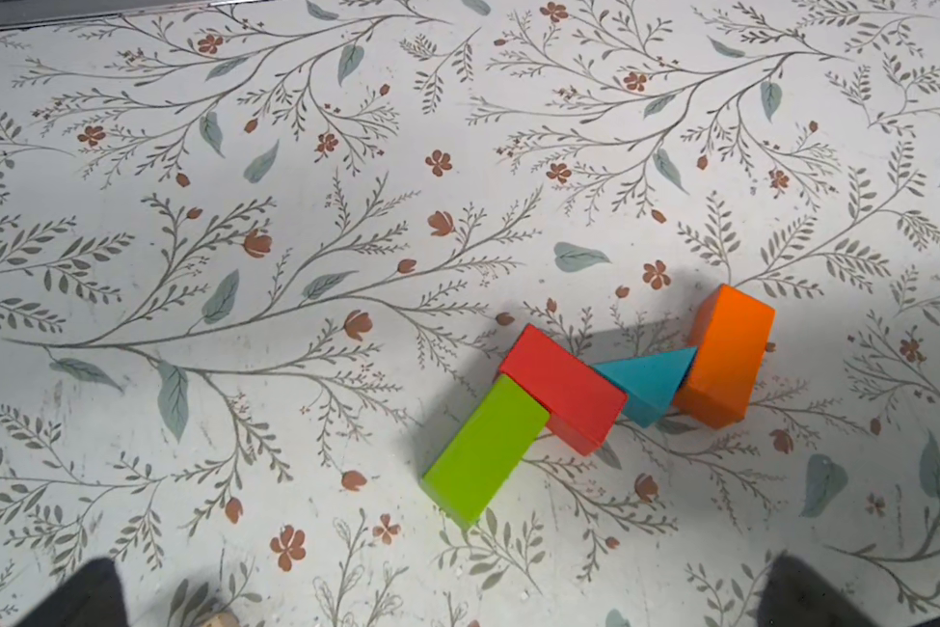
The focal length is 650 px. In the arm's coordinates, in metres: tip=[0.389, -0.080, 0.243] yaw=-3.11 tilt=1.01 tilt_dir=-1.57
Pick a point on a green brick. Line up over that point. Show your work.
Green brick: pixel (485, 450)
Where the gripper would land: (416, 619)
Error right in the picture ≈ 0.030 m
Error up in the picture ≈ 0.062 m
Picture right, in the arm's axes = (cos(yaw), sin(yaw)) = (cos(-3.11), sin(-3.11)) = (-1.000, -0.032)
Picture up, in the arm's axes = (-sin(yaw), cos(yaw)) = (0.032, -1.000)
Move = error right × picture right + error up × picture up = 0.030 × (-1.000, -0.032) + 0.062 × (0.032, -1.000) = (-0.028, -0.063) m
Target = tip + move = (0.389, -0.080) + (-0.028, -0.063) = (0.361, -0.143) m
Distance to move = √((-0.028)² + (-0.063)²) = 0.069 m
Already lined up (within 0.02 m)? 0.069 ≥ 0.02, so no
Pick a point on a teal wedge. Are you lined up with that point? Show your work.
Teal wedge: pixel (644, 378)
Where the gripper would land: (416, 619)
Error right in the picture ≈ 0.109 m
Error up in the picture ≈ 0.095 m
Picture right, in the arm's axes = (cos(yaw), sin(yaw)) = (cos(-3.11), sin(-3.11)) = (-1.000, -0.032)
Picture up, in the arm's axes = (-sin(yaw), cos(yaw)) = (0.032, -1.000)
Move = error right × picture right + error up × picture up = 0.109 × (-1.000, -0.032) + 0.095 × (0.032, -1.000) = (-0.106, -0.098) m
Target = tip + move = (0.389, -0.080) + (-0.106, -0.098) = (0.283, -0.178) m
Distance to move = √((-0.106)² + (-0.098)²) = 0.144 m
Lined up (within 0.02 m)? 0.144 ≥ 0.02, so no
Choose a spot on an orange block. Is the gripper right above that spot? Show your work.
Orange block: pixel (726, 354)
Where the gripper would land: (416, 619)
Error right in the picture ≈ 0.152 m
Error up in the picture ≈ 0.106 m
Picture right, in the arm's axes = (cos(yaw), sin(yaw)) = (cos(-3.11), sin(-3.11)) = (-1.000, -0.032)
Picture up, in the arm's axes = (-sin(yaw), cos(yaw)) = (0.032, -1.000)
Move = error right × picture right + error up × picture up = 0.152 × (-1.000, -0.032) + 0.106 × (0.032, -1.000) = (-0.149, -0.111) m
Target = tip + move = (0.389, -0.080) + (-0.149, -0.111) = (0.240, -0.191) m
Distance to move = √((-0.149)² + (-0.111)²) = 0.186 m
Lined up (within 0.02 m)? 0.186 ≥ 0.02, so no
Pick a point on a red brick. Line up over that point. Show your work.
Red brick: pixel (562, 383)
Where the gripper would land: (416, 619)
Error right in the picture ≈ 0.069 m
Error up in the picture ≈ 0.092 m
Picture right, in the arm's axes = (cos(yaw), sin(yaw)) = (cos(-3.11), sin(-3.11)) = (-1.000, -0.032)
Picture up, in the arm's axes = (-sin(yaw), cos(yaw)) = (0.032, -1.000)
Move = error right × picture right + error up × picture up = 0.069 × (-1.000, -0.032) + 0.092 × (0.032, -1.000) = (-0.066, -0.094) m
Target = tip + move = (0.389, -0.080) + (-0.066, -0.094) = (0.323, -0.174) m
Distance to move = √((-0.066)² + (-0.094)²) = 0.115 m
Already lined up (within 0.02 m)? 0.115 ≥ 0.02, so no
